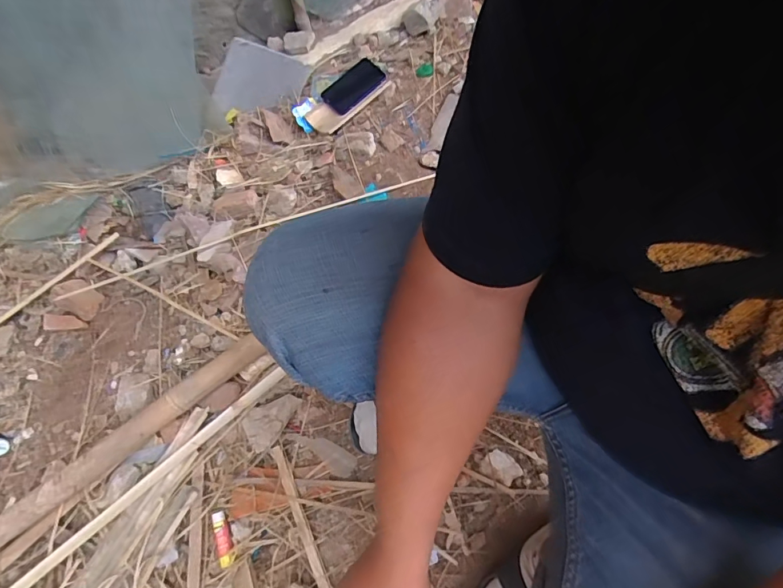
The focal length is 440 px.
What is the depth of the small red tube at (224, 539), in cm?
64.9
